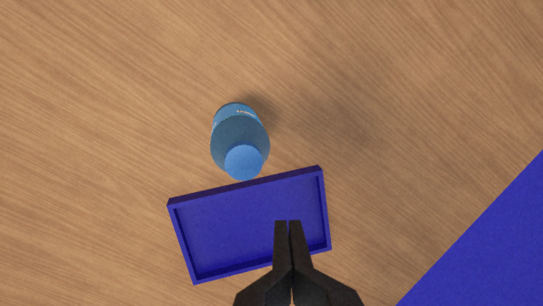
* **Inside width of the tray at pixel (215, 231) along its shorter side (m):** 0.11
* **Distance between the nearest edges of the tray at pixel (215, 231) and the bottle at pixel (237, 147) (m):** 0.05
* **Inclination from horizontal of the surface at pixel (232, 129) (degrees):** 61
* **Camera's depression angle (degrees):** 69
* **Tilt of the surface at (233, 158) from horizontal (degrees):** 0
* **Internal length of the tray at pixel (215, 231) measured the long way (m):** 0.18
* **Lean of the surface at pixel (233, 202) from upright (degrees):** 90
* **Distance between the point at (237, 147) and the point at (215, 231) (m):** 0.20
